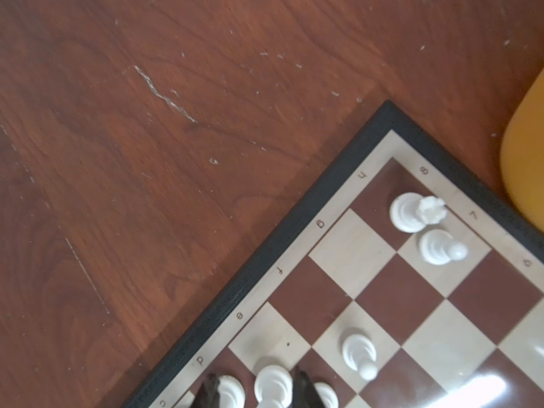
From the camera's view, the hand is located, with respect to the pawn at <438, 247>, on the left.
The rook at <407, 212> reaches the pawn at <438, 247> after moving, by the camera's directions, 0.013 metres to the right, 0.016 metres down and 0.003 metres back.
